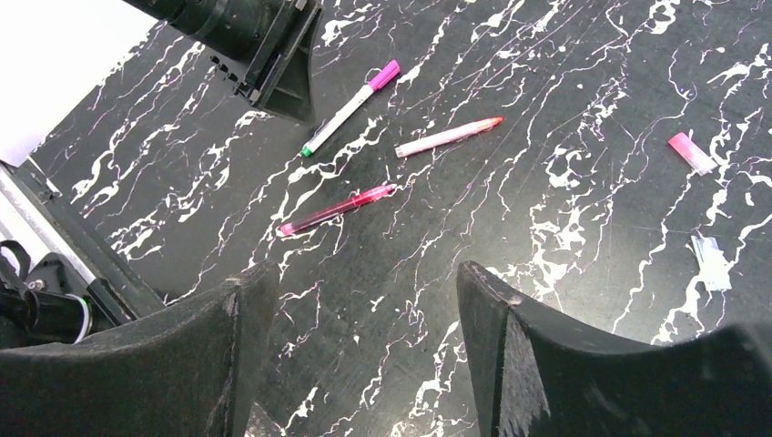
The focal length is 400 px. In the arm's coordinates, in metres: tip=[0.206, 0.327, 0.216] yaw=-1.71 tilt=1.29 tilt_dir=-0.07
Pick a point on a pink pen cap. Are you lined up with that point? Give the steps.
Pink pen cap: pixel (390, 72)
Going straight down, the gripper lands at: (432, 335)
Error right in the image: about -0.027 m
Error up in the image: about 0.272 m
Image right, in the arm's axes = (cos(yaw), sin(yaw)) = (cos(-1.71), sin(-1.71)) = (-0.139, -0.990)
Image up, in the arm's axes = (-sin(yaw), cos(yaw)) = (0.990, -0.139)
Move = error right * image right + error up * image up = -0.027 * (-0.139, -0.990) + 0.272 * (0.990, -0.139) = (0.273, -0.011) m
Target = tip + move = (0.206, 0.327) + (0.273, -0.011) = (0.479, 0.316) m
Length of the move = sqrt(0.273^2 + (-0.011)^2) = 0.273 m
Lined up (within 0.02 m)? 0.273 >= 0.02, so no
